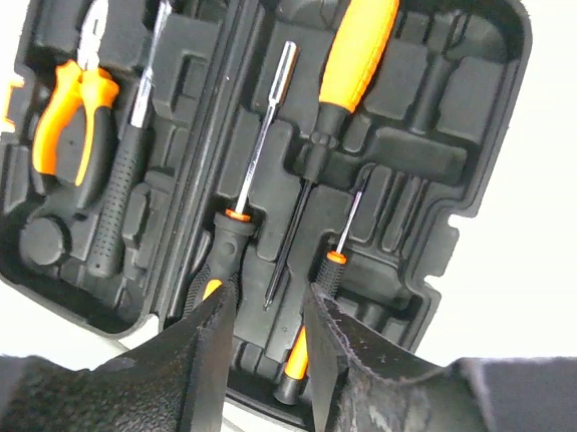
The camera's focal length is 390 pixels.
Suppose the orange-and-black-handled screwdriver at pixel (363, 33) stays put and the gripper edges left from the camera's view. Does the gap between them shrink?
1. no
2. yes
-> 1
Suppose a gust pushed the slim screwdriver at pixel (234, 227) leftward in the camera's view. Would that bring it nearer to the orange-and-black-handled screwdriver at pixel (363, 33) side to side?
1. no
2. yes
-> 1
